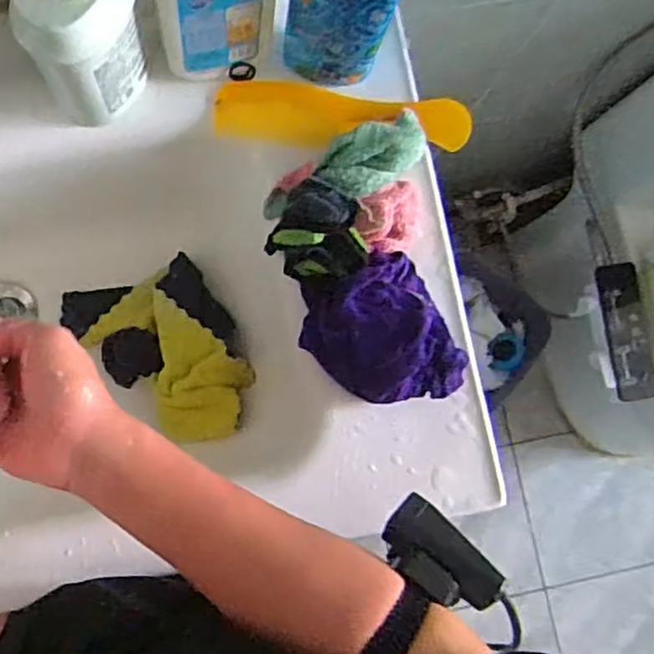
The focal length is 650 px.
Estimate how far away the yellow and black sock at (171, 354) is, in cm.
61.2
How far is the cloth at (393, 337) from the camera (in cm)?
49.7
